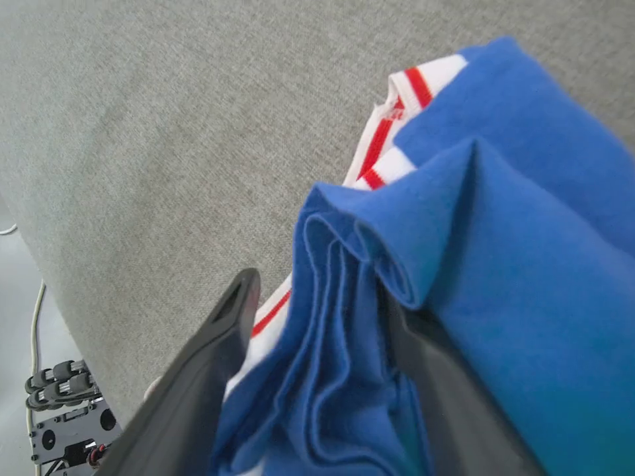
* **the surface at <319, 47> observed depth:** 14 centimetres.
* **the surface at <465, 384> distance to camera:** 7 centimetres.
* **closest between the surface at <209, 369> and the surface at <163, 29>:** The surface at <209, 369>.
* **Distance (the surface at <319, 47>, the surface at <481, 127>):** 9 centimetres.
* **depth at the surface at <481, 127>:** 10 centimetres.
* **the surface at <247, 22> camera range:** 16 centimetres.
